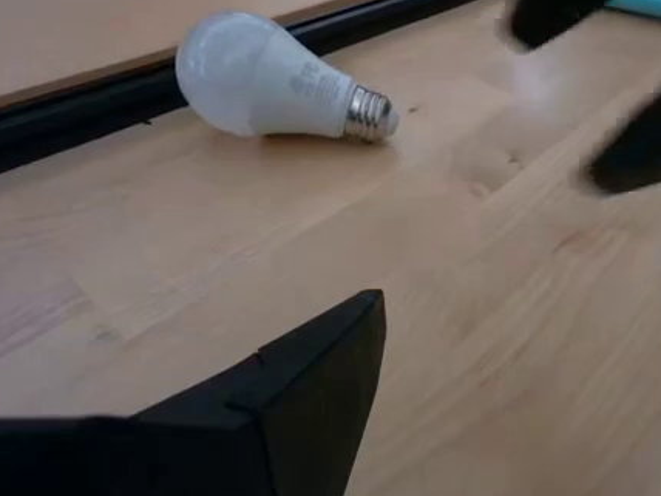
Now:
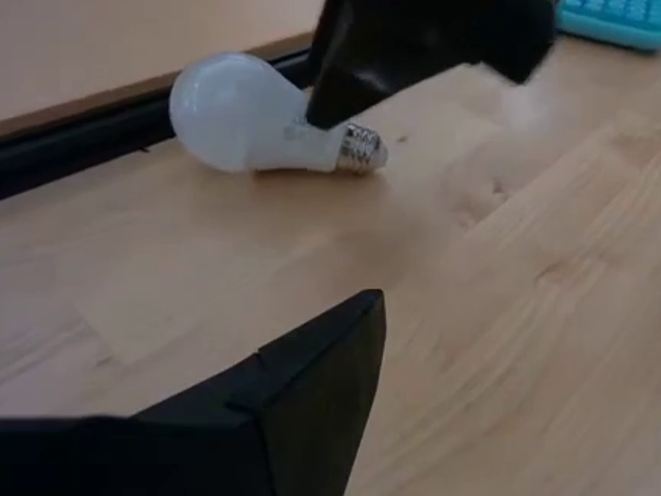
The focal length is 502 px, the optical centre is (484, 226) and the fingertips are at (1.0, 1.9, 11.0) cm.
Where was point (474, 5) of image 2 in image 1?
out of view
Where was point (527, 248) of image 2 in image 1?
[544, 218]
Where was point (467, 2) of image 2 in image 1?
out of view
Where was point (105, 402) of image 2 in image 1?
[106, 378]
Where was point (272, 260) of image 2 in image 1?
[280, 231]
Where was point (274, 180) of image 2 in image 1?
[282, 148]
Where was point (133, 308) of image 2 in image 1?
[135, 280]
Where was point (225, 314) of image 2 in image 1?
[231, 287]
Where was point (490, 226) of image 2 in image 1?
[505, 196]
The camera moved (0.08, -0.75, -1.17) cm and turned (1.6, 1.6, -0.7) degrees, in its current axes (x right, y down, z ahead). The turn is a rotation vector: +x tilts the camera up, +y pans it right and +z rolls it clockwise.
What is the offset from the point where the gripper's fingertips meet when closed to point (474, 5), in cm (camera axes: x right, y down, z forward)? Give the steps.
Same point in image 1: out of view, so can't triangulate
Estimated depth ≈ 13.8 cm
Right of the camera = (x − centre x) × depth / focal length = (474 − 484) × 13.8 / 502 = -0.3 cm
Down from the camera = (y − centre y) × depth / focal length = (5 − 226) × 13.8 / 502 = -6.1 cm
From the fingertips = (right, down, depth) − fingertips = (-0.3, -6.1, 13.8) − (1.0, 1.9, 11.0) = (-1.3, -8.0, 2.8) cm
If I closed now, would that point be between the fingertips? no
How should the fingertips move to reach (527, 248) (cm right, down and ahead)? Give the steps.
Same point in image 1: (544, 218)
Lens distortion: small
Without the rotation = (544, 218) rotated by (-1.6, -1.6, 0.7) degrees = (530, 233)
Shift in y = 233 − 248 = -15 px
Pixels from centre = 233 − 226 = 7 px
Depth = (focal length × move down − pixels from centre × move ahead) / shift = (502 × (-0.75) − 7 × (-1.17)) / (-15) = (-376.5 − (-8.19)) / (-15) = -368.31 / (-15) = 24.6 cm
Right of the camera = (x − centre x) × depth / focal length = (527 − 484) × 24.6 / 502 = 2.1 cm
Down from the camera = (y − centre y) × depth / focal length = (248 − 226) × 24.6 / 502 = 1.1 cm
From the fingertips = (right, down, depth) − fingertips = (2.1, 1.1, 24.6) − (1.0, 1.9, 11.0) = (1.1, -0.8, 13.6) cm
If I closed now, would that point be between the fingertips? no
